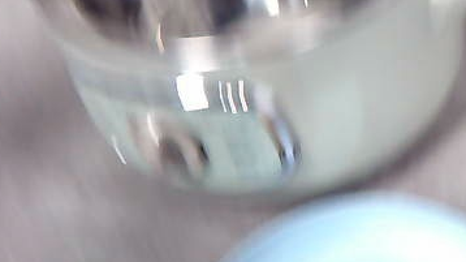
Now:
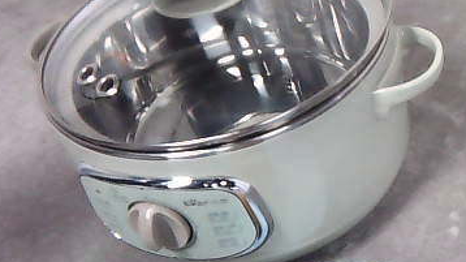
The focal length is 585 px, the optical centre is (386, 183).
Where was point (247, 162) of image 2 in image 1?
[273, 80]
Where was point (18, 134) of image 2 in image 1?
[13, 23]
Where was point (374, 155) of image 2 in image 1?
[424, 77]
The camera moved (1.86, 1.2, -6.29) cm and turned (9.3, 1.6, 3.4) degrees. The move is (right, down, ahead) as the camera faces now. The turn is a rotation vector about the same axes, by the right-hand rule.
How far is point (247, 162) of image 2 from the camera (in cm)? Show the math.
Match in image 1: (273, 80)
Lens distortion: small
Without the rotation = (273, 80) rotated by (-9.3, -1.6, -3.4) degrees = (255, 183)
Disparity in y = 183 - 162 = 21 px
Pixels from centre = 183 - 183 = 0 px
Depth = (focal length × move down - pixels from centre × move ahead) / disparity = (585 × 1.2 - 0 × (-6.29)) / 21 = (702 - 0) / 21 = 702 / 21 = 33.4 cm
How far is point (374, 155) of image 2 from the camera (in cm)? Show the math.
Match in image 1: (424, 77)
Lens distortion: small
Without the rotation = (424, 77) rotated by (-9.3, -1.6, -3.4) degrees = (404, 172)
Disparity in x = 404 - 374 = 30 px
Pixels from centre = 404 - 386 = 18 px
Depth = (focal length × move right - pixels from centre × move ahead) / disparity = (585 × 1.86 - 18 × (-6.29)) / 30 = (1088.1 - (-113.22)) / 30 = 1201.32 / 30 = 40.0 cm
